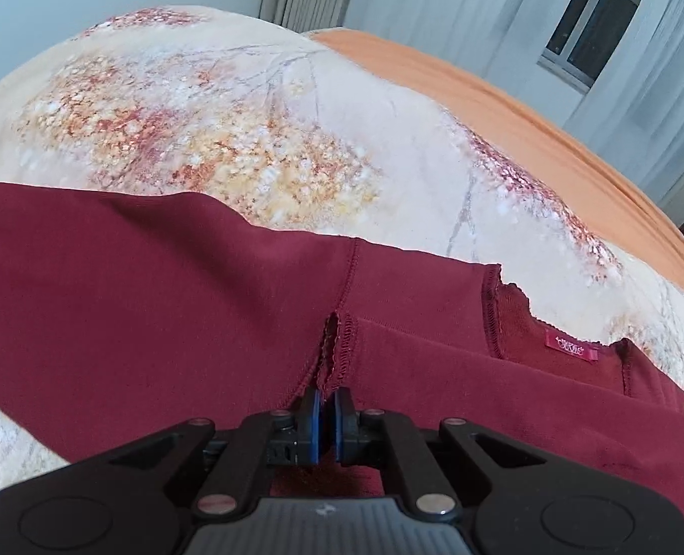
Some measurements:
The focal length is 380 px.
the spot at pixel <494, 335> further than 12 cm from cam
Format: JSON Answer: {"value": true}
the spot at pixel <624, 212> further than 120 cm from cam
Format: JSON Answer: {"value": false}
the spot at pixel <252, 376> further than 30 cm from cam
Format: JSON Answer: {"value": false}
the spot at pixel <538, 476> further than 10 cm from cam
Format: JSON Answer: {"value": false}
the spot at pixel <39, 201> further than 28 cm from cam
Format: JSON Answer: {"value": false}
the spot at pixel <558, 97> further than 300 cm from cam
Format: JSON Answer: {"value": false}
